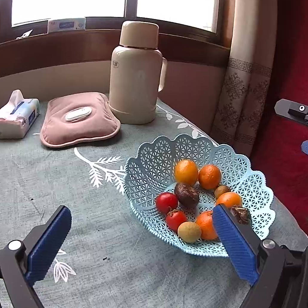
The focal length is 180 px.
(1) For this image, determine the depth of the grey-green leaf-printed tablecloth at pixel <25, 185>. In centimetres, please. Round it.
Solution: 24 cm
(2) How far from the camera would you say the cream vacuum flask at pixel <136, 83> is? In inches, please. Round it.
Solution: 15 in
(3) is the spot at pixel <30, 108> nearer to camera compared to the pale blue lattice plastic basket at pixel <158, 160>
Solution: no
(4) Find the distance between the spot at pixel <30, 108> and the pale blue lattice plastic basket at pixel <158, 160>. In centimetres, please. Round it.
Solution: 34 cm
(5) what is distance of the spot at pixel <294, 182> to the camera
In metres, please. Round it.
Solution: 0.80 m
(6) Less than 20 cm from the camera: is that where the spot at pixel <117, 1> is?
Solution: no
